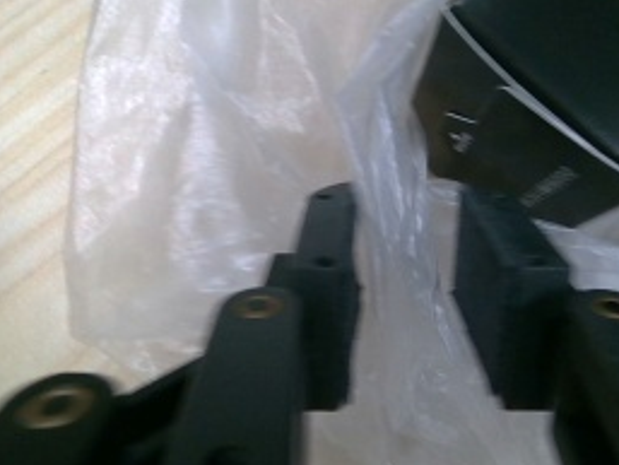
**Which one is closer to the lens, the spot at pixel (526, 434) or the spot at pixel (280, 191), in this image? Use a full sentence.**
When the spot at pixel (526, 434) and the spot at pixel (280, 191) are compared by distance to the camera, the closer is the spot at pixel (526, 434).

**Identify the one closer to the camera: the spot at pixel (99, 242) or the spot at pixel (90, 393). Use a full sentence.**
The spot at pixel (99, 242) and the spot at pixel (90, 393) differ in depth, and the closer of them is the spot at pixel (90, 393).

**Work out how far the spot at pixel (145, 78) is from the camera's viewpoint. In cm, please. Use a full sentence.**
The depth of the spot at pixel (145, 78) is 13.6 cm.

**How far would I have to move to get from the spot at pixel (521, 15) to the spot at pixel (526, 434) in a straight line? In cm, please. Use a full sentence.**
A string stretched from the spot at pixel (521, 15) to the spot at pixel (526, 434) would measure 8.4 cm.

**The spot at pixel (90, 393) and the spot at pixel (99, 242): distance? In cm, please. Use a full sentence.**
The real-world distance between the spot at pixel (90, 393) and the spot at pixel (99, 242) is approximately 7.7 cm.

